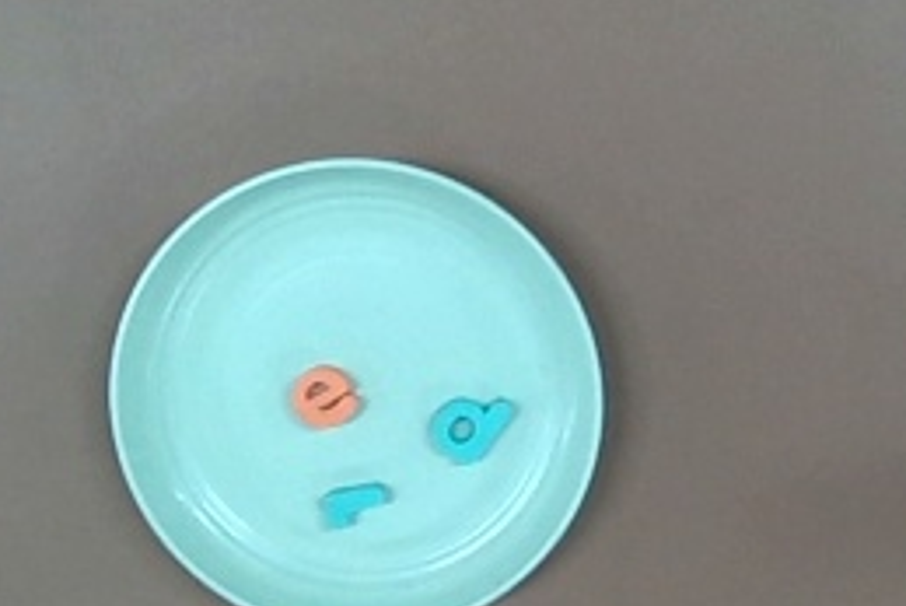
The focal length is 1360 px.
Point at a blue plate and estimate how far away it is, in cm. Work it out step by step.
Position in the image: (351, 376)
Endpoints: (113, 399), (603, 399)
Span in the image = 603 - 113 = 490 px
Actual span ~ 19.8 cm
Depth = focal length * actual span / span in the image = 1360 * 19.8 / 490 = 55.0 cm
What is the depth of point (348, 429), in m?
0.571
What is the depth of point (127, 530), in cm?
58.1
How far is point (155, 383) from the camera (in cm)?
55.7
